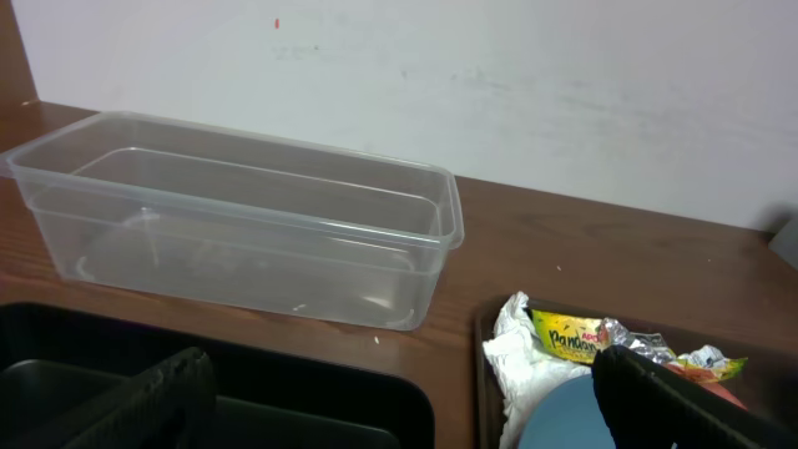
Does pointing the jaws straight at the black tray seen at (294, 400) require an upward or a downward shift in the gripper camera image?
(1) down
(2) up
1
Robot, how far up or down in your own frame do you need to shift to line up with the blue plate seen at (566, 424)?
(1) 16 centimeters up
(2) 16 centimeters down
2
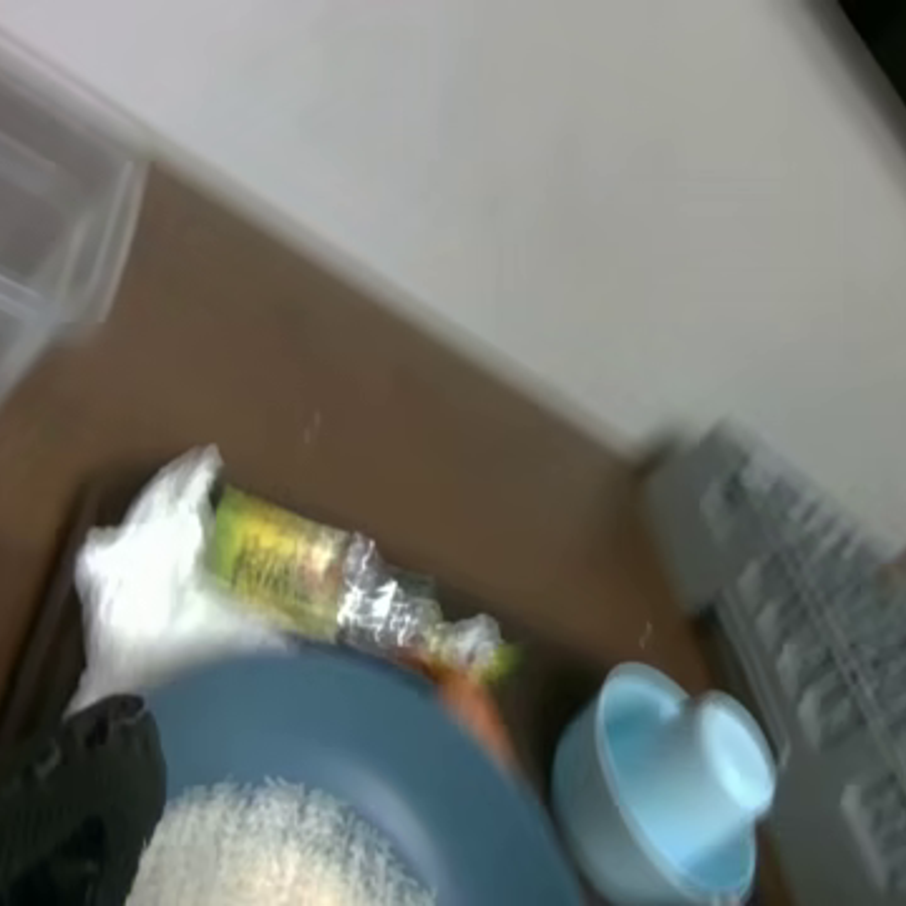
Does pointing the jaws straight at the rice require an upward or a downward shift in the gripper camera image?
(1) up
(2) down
2
